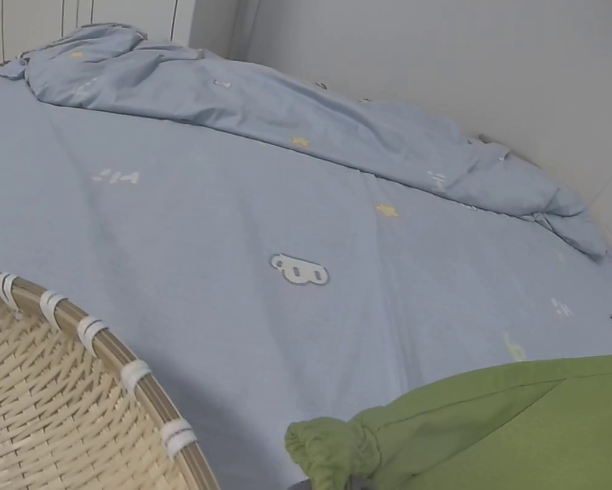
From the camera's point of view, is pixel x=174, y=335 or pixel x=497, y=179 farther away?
Pixel x=497, y=179.
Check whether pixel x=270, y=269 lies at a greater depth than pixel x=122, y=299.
Yes.
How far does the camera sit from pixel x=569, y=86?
122.1 centimeters.
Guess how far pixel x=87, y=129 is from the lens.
39.6 centimeters.
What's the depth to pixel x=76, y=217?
25.4 centimeters.
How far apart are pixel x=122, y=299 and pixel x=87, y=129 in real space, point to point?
33.0 centimeters.
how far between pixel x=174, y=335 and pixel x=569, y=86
190.4 centimeters.
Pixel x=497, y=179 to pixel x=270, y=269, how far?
54.6 centimeters.
